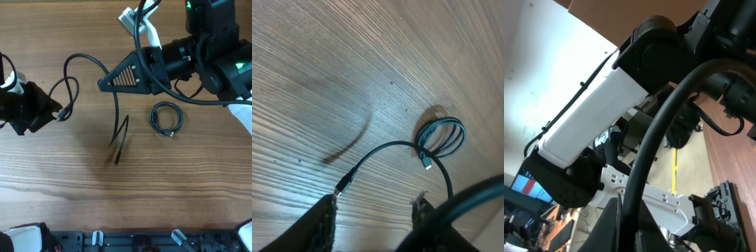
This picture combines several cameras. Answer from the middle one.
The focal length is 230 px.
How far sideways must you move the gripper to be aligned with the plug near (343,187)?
5.3 cm left
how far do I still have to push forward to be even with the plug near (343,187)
approximately 20.5 cm
